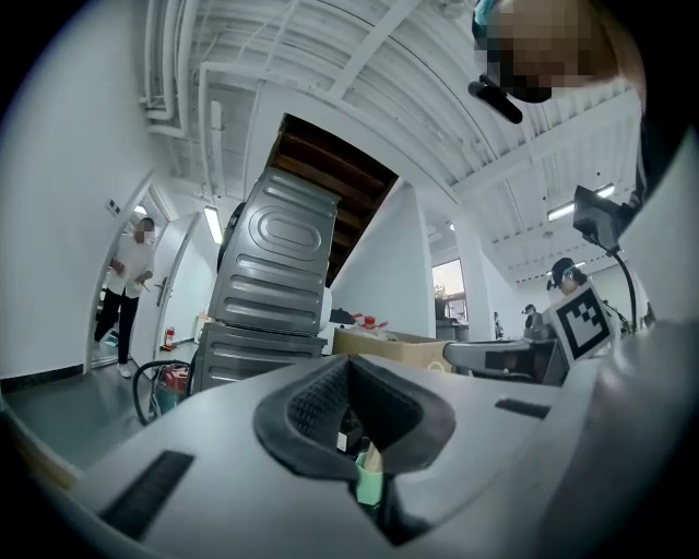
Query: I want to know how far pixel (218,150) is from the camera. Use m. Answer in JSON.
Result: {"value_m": 1.066}
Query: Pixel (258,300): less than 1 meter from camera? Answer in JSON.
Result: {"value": true}
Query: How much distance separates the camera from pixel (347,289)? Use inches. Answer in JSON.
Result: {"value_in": 87.6}
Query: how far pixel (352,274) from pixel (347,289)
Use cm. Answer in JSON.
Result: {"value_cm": 21.6}
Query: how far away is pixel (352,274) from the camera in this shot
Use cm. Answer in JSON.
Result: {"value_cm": 222.8}
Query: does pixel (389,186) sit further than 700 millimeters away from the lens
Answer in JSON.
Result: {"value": true}
